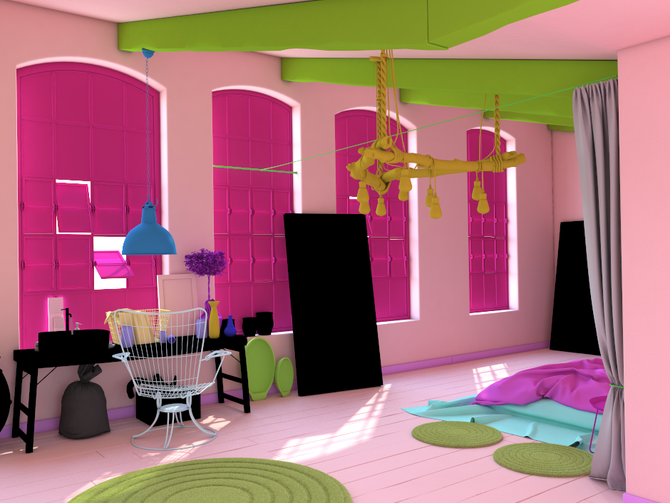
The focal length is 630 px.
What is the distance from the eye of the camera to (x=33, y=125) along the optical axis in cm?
631

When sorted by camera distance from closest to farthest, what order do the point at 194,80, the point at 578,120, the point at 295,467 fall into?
the point at 578,120 → the point at 295,467 → the point at 194,80

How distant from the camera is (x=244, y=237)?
7725 mm

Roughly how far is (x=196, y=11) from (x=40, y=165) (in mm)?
2525

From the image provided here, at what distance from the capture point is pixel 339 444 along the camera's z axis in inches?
218

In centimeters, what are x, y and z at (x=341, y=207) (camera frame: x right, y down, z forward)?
(9, -61, 866)

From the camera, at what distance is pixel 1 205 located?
5927 mm

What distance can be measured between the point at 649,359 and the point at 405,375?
5.00 metres

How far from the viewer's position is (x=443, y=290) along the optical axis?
9538 mm

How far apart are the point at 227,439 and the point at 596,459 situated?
309 centimetres

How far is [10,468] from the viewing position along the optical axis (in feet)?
16.5

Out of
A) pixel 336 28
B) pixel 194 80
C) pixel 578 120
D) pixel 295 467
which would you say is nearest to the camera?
pixel 336 28

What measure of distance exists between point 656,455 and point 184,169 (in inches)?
208

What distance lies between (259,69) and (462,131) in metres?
3.66

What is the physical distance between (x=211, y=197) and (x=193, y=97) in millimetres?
1144

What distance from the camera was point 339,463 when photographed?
5.02 m

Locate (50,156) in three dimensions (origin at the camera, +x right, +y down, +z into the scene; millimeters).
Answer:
(-2890, -962, 6398)

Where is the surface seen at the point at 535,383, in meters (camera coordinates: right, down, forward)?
(2.01, 1.32, 6.35)

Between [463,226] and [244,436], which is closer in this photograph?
[244,436]

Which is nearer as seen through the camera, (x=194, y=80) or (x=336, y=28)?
(x=336, y=28)

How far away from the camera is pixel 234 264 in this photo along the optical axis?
7.64 m

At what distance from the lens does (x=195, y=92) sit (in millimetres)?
7141
